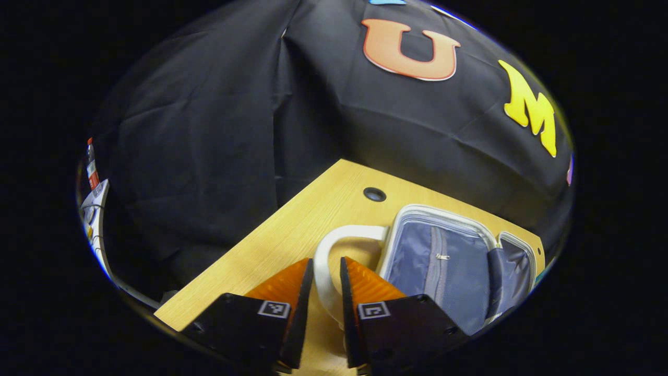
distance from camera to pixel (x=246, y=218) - 54.7 centimeters
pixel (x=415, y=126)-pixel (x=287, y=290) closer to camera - pixel (x=287, y=290)
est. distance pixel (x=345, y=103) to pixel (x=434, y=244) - 42.7 centimeters
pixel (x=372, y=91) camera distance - 35.3 centimeters
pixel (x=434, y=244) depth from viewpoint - 18.6 centimeters
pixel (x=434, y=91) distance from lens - 28.5 centimeters
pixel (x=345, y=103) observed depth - 39.7 centimeters
